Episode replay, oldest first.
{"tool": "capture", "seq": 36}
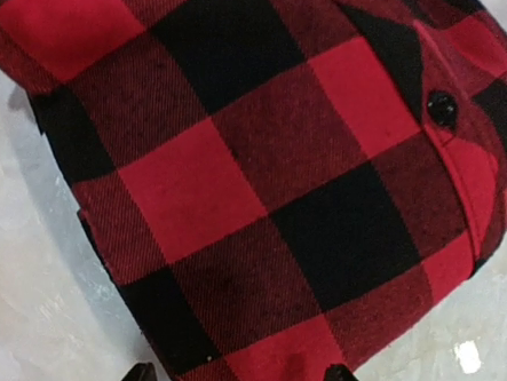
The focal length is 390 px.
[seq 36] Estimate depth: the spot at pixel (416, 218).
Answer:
Approximately 12.6 centimetres.
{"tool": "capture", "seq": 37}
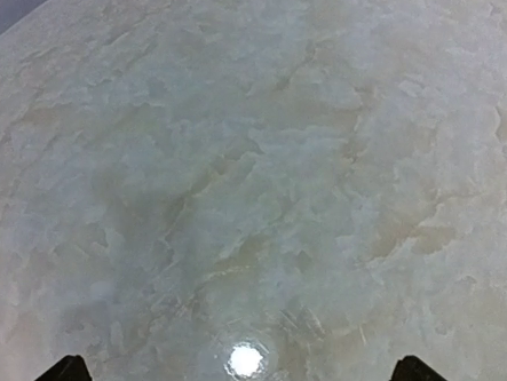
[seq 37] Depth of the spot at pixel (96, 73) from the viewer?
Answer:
Approximately 30.6 centimetres.
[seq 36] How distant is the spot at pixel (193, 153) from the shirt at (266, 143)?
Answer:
Approximately 2.5 centimetres.
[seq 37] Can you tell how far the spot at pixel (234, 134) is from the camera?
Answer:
Approximately 25.0 centimetres.
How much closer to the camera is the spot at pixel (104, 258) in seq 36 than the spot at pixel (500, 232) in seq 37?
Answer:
6.0 centimetres.
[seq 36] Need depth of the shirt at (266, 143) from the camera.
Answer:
Approximately 12.8 centimetres.
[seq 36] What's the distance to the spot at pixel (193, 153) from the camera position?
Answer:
Approximately 13.2 centimetres.
